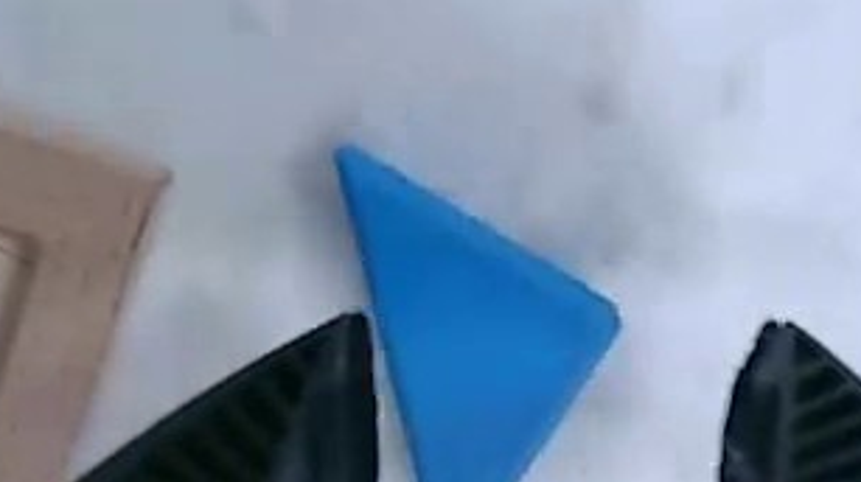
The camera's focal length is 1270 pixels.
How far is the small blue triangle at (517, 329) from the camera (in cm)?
12.5
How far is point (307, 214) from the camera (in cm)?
13.5
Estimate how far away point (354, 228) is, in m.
0.127
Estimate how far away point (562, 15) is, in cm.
13.0
